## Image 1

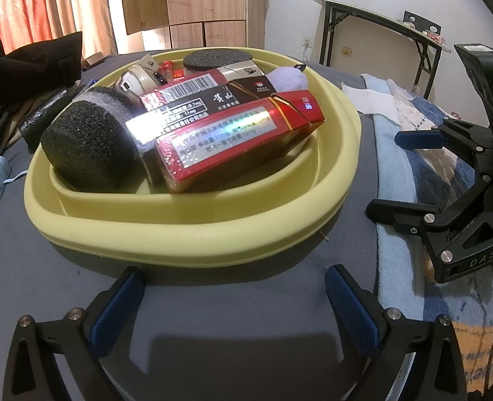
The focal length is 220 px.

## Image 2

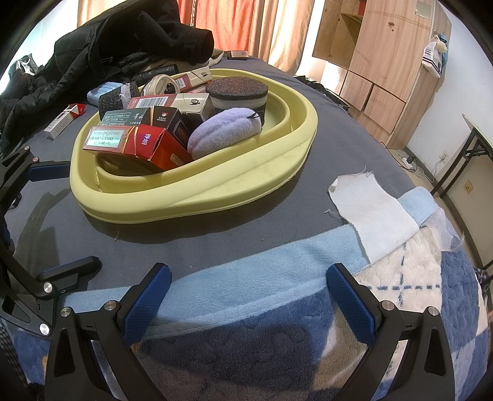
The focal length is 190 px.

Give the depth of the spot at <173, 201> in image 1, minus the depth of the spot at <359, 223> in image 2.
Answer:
-0.076 m
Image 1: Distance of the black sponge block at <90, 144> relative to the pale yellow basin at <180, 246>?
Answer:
~0.069 m
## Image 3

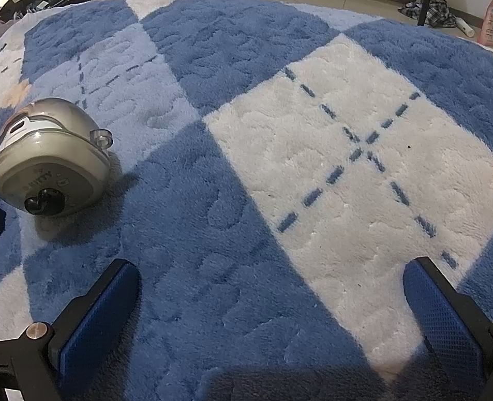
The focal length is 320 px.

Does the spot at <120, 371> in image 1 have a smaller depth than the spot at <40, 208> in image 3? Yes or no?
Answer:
yes
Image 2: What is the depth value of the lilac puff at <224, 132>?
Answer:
~0.140 m
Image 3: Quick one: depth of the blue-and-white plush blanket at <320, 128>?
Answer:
~0.140 m
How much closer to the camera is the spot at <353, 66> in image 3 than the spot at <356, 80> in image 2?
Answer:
1.123 m
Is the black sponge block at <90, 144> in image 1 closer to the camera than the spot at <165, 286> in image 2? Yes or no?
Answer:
yes
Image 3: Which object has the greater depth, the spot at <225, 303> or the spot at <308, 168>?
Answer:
the spot at <308, 168>
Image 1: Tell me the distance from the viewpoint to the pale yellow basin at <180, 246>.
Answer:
~0.070 m
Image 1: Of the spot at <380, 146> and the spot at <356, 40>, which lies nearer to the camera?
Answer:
the spot at <380, 146>
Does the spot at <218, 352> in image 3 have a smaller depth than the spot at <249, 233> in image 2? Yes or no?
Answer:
yes
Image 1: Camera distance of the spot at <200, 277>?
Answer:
~0.095 m
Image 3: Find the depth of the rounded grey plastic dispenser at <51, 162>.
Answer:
~0.099 m
